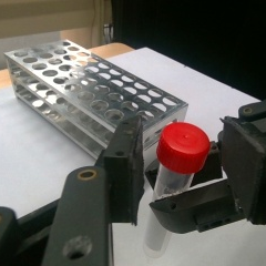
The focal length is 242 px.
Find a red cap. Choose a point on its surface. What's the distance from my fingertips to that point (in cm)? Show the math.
Where the fingertips would meet: pixel (179, 137), depth ~ 11.2 cm
Red cap: pixel (182, 147), depth ~ 9.3 cm
Ahead = object depth - fingertip depth = 9.3 - 11.2 = -1.9 cm
Right of the fingertips ~ -0.1 cm
Down from the fingertips ~ 0.3 cm
Total distance = sqrt(ahead**2 + right**2 + down**2) = sqrt((-1.9)**2 + (-0.1)**2 + 0.3**2) = 1.9 cm
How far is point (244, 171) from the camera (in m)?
0.09
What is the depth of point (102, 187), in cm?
6.7
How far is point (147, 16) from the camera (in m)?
1.38
